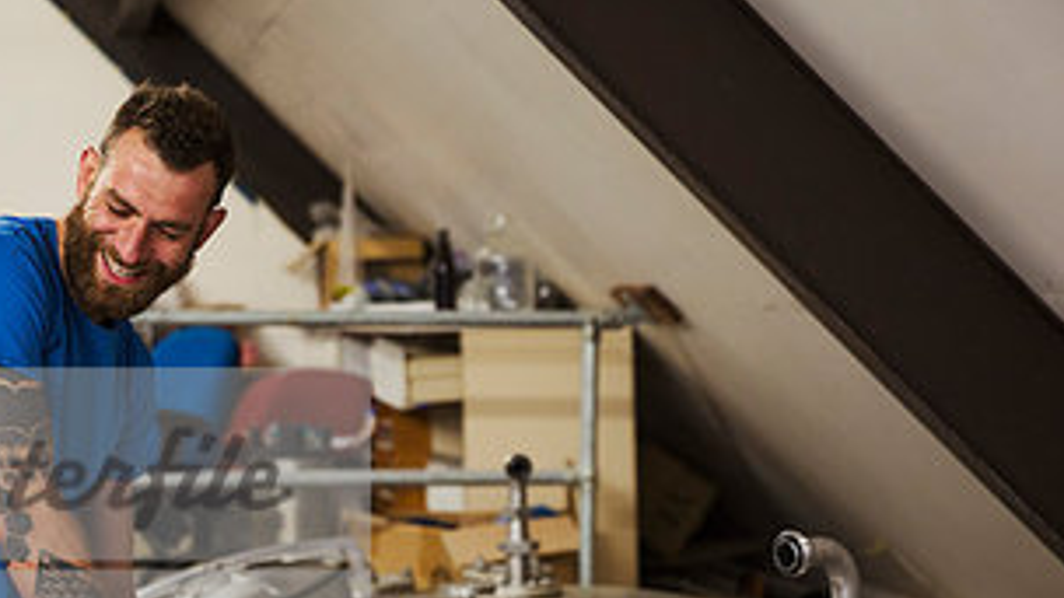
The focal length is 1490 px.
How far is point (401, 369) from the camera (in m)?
4.418
